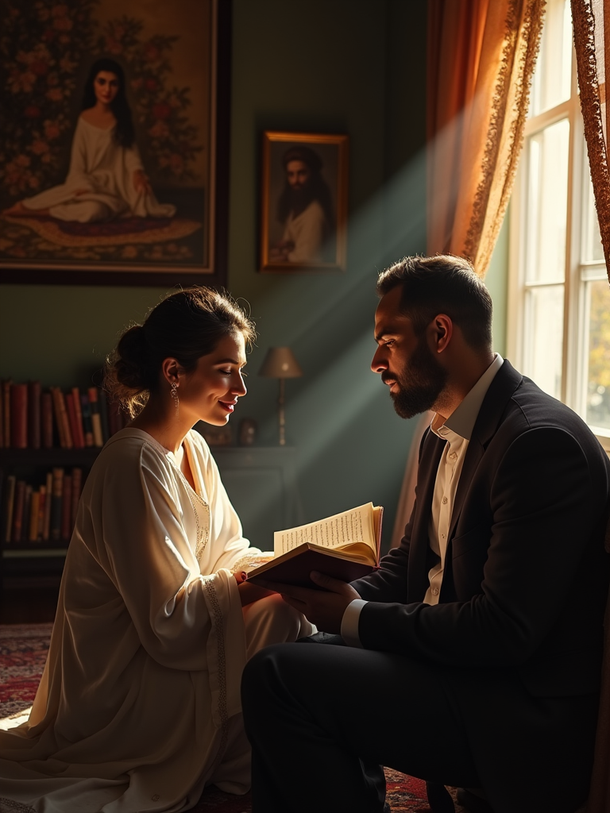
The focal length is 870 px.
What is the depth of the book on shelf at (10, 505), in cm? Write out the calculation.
Endpoints: (12, 475), (8, 542)
Actual span ≈ 36.0 cm
Span in pixels = √((12 - 8)² + (542 - 475)²) = 67 px
Distance = focal length · actual span / span in pixels = 870 · 36.0 / 67 = 467.5 cm
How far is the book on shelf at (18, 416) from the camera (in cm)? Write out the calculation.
Endpoints: (18, 383), (18, 448)
Actual span ≈ 34.0 cm
Span in pixels = 448 - 383 = 65 px
Distance = focal length · actual span / span in pixels = 870 · 34.0 / 65 = 455.1 cm
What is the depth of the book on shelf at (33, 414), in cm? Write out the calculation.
Endpoints: (35, 381), (35, 448)
Actual span ≈ 36.0 cm
Span in pixels = 448 - 381 = 67 px
Distance = focal length · actual span / span in pixels = 870 · 36.0 / 67 = 467.5 cm
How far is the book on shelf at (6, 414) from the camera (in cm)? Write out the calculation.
Endpoints: (5, 379), (5, 448)
Actual span ≈ 36.1 cm
Span in pixels = 448 - 379 = 69 px
Distance = focal length · actual span / span in pixels = 870 · 36.1 / 69 = 455.2 cm
